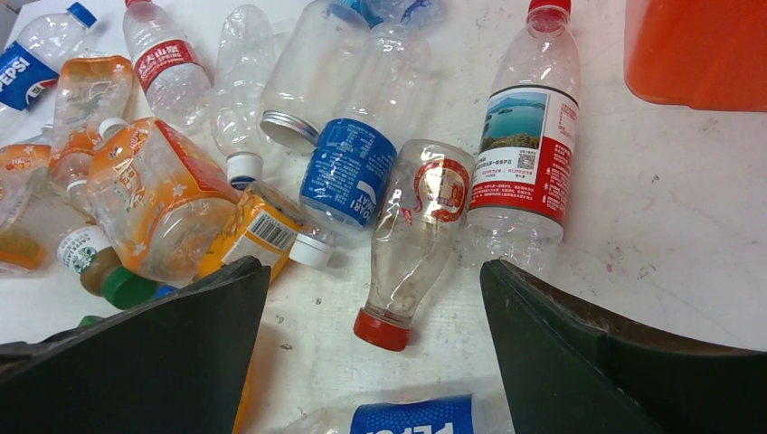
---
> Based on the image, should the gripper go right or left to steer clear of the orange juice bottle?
right
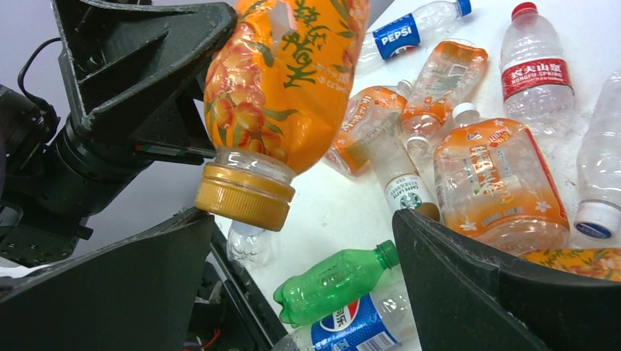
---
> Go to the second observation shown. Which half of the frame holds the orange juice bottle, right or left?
right
